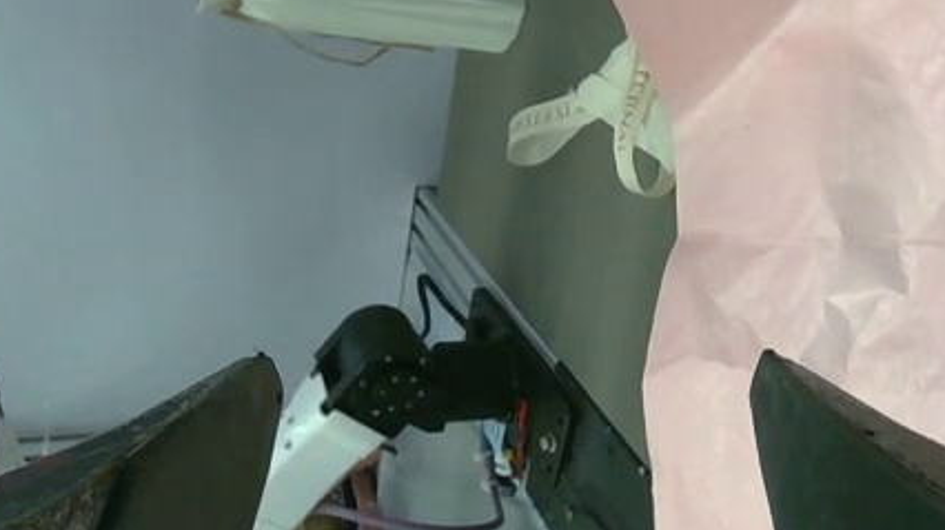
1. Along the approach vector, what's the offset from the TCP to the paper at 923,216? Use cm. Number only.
14.9
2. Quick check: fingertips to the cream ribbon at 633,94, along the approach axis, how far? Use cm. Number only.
30.6
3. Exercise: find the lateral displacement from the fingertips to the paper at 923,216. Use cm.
right: 15.6
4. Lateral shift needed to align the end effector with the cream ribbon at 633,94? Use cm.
right: 5.9
